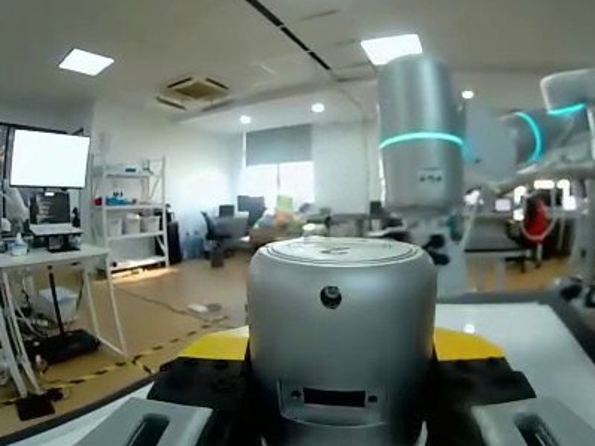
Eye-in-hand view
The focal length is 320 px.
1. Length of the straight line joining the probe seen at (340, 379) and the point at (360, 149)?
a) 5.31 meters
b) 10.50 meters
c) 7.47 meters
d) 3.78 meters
a
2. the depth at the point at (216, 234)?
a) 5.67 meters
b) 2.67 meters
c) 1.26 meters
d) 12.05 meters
a
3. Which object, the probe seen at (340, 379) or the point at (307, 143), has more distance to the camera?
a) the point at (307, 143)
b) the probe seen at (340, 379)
a
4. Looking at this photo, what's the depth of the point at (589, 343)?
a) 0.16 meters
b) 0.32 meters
b
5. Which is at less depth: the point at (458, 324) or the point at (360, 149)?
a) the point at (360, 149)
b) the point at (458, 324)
b
